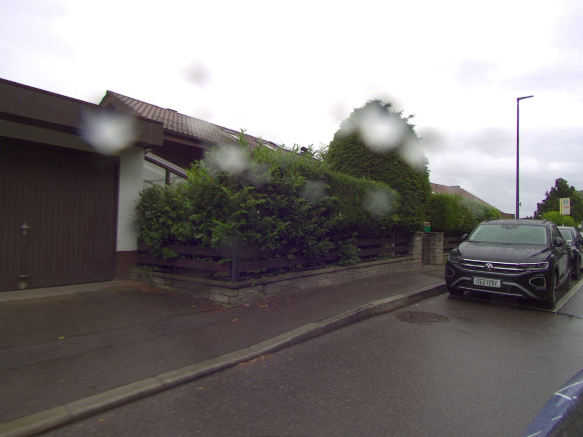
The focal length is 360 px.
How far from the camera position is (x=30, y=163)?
559 cm

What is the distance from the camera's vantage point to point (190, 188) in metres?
5.98

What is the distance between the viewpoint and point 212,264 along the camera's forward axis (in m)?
6.00

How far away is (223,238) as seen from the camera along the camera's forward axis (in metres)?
5.65

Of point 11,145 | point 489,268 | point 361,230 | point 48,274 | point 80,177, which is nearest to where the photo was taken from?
point 11,145

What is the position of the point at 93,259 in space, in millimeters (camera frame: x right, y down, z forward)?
(-3560, 701, 6356)

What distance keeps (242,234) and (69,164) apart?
3217mm

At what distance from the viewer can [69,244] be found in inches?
237

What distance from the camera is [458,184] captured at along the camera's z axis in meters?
48.6

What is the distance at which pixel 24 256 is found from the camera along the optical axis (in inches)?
216

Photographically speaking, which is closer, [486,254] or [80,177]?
[80,177]

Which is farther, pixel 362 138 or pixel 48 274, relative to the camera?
pixel 362 138

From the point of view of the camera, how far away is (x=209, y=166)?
19.5 ft

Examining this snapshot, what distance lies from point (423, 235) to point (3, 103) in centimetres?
1134

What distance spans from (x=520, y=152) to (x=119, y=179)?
65.9 feet

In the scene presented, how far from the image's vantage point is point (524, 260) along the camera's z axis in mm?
6364

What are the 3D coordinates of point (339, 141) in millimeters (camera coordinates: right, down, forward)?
(1334, -2095, 10255)

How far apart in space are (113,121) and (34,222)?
2.01 m

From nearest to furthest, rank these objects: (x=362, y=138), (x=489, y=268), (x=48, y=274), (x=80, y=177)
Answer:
(x=48, y=274) → (x=80, y=177) → (x=489, y=268) → (x=362, y=138)

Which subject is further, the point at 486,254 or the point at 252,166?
the point at 486,254

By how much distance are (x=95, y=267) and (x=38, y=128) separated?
2443 mm

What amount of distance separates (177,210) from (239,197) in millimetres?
1289

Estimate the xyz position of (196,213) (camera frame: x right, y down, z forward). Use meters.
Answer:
(-1.55, -0.07, 5.85)
